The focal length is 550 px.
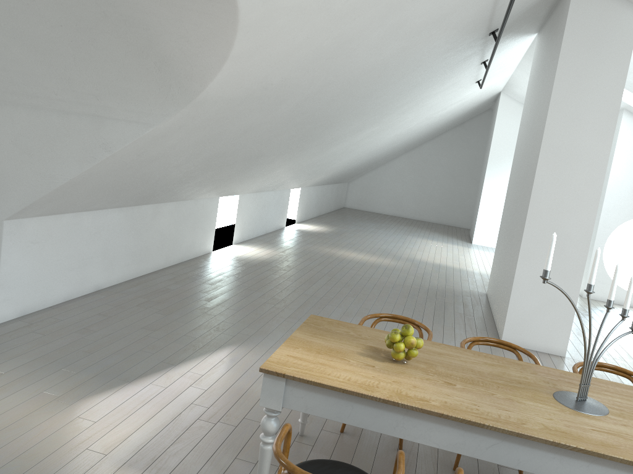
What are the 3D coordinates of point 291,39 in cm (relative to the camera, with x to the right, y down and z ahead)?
(-17, -124, 374)

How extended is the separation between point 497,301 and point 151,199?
4.66 m

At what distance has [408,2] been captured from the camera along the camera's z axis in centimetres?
418

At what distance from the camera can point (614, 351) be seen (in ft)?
22.1

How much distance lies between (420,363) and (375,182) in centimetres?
1676

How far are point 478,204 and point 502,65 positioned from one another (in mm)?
5996

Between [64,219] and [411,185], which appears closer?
[64,219]

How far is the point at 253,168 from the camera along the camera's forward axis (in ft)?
25.7

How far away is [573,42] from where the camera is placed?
5.89 meters

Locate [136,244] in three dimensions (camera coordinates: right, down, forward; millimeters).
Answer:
(-2174, 292, 6611)

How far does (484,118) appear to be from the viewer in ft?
60.7

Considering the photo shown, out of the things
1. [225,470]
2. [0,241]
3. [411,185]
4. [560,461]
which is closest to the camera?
[560,461]

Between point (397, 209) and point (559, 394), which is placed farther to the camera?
point (397, 209)

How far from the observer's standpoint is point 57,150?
4.36 meters

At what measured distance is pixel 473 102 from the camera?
45.2 feet

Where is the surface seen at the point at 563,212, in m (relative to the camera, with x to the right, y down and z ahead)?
(2.73, -0.09, 6.07)

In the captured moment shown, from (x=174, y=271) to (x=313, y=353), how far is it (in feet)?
15.6

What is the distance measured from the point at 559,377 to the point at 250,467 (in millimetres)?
1860

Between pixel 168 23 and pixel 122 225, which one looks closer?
pixel 168 23

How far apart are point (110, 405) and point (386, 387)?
79.5 inches

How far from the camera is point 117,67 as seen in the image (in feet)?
12.6

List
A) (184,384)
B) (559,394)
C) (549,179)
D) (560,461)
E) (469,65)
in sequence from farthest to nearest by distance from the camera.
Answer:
(469,65) → (549,179) → (184,384) → (559,394) → (560,461)

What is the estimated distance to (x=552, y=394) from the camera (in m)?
2.87
